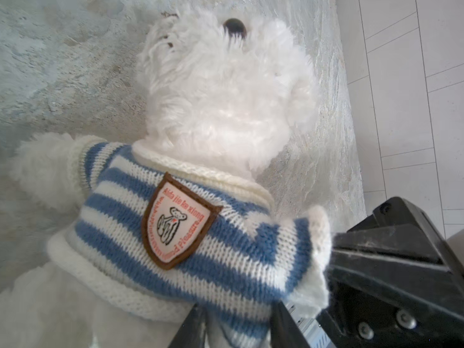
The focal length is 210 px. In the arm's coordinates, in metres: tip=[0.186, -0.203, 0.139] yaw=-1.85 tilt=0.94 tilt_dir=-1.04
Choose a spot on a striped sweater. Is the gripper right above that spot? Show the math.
Striped sweater: pixel (257, 262)
Spot straight below the gripper: (235, 312)
Offset right in the picture: about -0.006 m, after correcting for the viewing angle (in raw pixels, the point is right of the landing spot)
Offset up in the picture: about 0.022 m
Picture right, in the arm's axes = (cos(yaw), sin(yaw)) = (cos(-1.85), sin(-1.85)) = (-0.276, -0.961)
Picture up, in the arm's axes = (-sin(yaw), cos(yaw)) = (0.961, -0.276)
Move = offset right * picture right + offset up * picture up = -0.006 * (-0.276, -0.961) + 0.022 * (0.961, -0.276) = (0.023, 0.000) m
Target = tip + move = (0.186, -0.203) + (0.023, 0.000) = (0.209, -0.203) m
Length of the move = sqrt(0.023^2 + 0.000^2) = 0.023 m
Lined up (within 0.02 m)? 0.023 >= 0.02, so no
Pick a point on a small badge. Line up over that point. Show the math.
Small badge: pixel (179, 216)
Spot straight below the gripper: (235, 312)
Offset right in the picture: about -0.023 m
Offset up in the picture: about 0.039 m
Picture right, in the arm's axes = (cos(yaw), sin(yaw)) = (cos(-1.85), sin(-1.85)) = (-0.276, -0.961)
Picture up, in the arm's axes = (-sin(yaw), cos(yaw)) = (0.961, -0.276)
Move = offset right * picture right + offset up * picture up = -0.023 * (-0.276, -0.961) + 0.039 * (0.961, -0.276) = (0.044, 0.011) m
Target = tip + move = (0.186, -0.203) + (0.044, 0.011) = (0.230, -0.192) m
Length of the move = sqrt(0.044^2 + 0.011^2) = 0.045 m
Lined up to begin with (within 0.02 m)? 0.045 >= 0.02, so no
